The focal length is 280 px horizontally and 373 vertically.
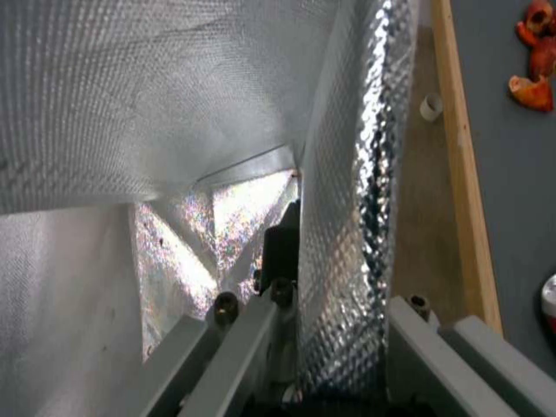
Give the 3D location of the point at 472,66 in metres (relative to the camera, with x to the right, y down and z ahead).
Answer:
(0.229, -0.125, 0.326)

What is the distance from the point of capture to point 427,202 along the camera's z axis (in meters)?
1.122

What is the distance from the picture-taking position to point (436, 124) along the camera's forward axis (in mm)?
1237

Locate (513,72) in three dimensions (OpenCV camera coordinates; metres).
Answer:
(0.279, -0.121, 0.329)

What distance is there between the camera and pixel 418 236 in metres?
1.076

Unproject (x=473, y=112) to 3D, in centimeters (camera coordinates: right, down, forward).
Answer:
(21.4, -7.8, 30.3)

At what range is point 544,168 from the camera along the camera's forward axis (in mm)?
289

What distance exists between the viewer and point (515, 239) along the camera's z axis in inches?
10.17

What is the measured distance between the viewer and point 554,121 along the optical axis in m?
0.311

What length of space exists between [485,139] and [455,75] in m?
0.068

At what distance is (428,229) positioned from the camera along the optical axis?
108.6 cm

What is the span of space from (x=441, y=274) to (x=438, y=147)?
1.399 ft

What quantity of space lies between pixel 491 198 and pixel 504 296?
7.2 cm

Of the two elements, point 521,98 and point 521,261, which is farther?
point 521,98

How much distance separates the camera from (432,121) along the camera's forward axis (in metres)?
1.243

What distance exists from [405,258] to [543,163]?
2.619ft

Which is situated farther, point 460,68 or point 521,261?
point 460,68

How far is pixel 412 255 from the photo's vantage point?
3.441 feet

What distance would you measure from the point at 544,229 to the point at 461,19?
214mm

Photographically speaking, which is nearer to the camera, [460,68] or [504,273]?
[504,273]

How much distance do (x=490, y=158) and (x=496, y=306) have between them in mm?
117
